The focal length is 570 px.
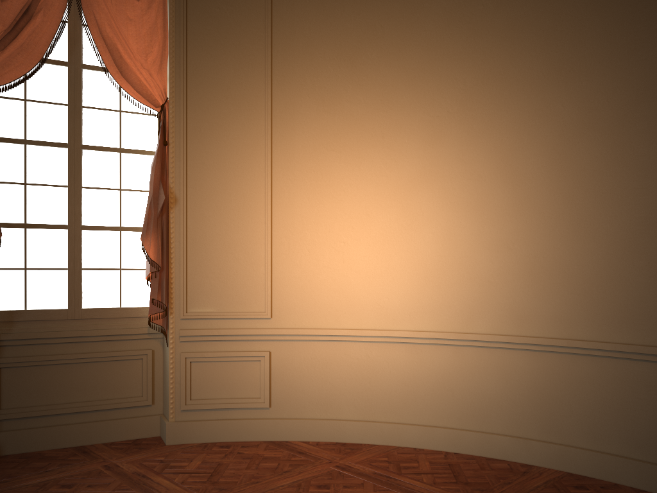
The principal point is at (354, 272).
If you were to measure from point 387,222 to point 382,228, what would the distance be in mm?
60

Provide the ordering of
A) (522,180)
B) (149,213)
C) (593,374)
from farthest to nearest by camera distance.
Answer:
(149,213)
(522,180)
(593,374)

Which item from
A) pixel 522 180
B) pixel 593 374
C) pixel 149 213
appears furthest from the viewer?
pixel 149 213

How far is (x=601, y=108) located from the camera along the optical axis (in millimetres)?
3693

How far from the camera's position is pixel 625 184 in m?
3.60

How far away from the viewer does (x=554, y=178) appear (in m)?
3.89

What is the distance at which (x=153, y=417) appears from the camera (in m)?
4.60

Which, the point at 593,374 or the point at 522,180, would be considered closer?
the point at 593,374

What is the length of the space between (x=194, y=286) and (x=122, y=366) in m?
0.87

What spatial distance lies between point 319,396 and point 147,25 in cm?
318

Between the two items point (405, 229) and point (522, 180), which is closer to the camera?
point (522, 180)

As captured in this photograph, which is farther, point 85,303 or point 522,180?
point 85,303

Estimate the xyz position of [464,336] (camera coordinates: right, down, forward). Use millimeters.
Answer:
(801, 467, 4164)

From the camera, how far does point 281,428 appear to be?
4494mm

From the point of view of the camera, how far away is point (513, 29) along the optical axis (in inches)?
159

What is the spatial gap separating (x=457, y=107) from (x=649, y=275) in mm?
1784

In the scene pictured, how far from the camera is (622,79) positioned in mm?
3608

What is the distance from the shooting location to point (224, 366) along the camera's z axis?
450 centimetres

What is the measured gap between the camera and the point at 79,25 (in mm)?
4361

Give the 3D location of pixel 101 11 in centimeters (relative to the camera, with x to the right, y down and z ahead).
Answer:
(-189, -194, 424)

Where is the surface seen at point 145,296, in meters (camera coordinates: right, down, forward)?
(-1.69, 0.19, 4.60)

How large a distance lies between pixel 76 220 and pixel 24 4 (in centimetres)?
154

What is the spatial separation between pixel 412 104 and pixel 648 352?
2397 mm
